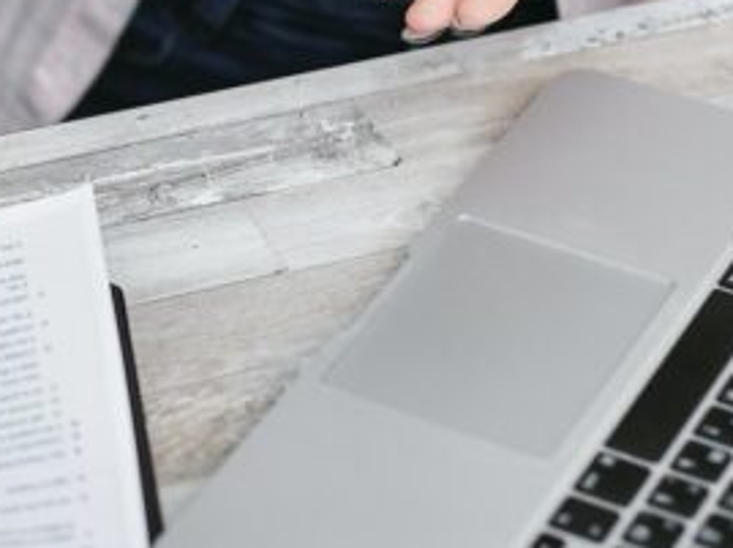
the keyboard key located at <685, 374> z-depth:
0.982 m
the laptop trackpad located at <497, 336> z distance from camera:
1.006 m
depth to the spot at <271, 31>:
1.417 m
depth of the spot at <630, 252>:
1.036 m
estimated depth of the spot at <393, 268>:
1.054 m
camera depth of the spot at <85, 328>:
1.010 m
distance the laptop trackpad located at <497, 336> to the keyboard key located at <685, 374>:
0.062 m
the spot at <393, 268> to the spot at <630, 252> straight line:
0.080 m
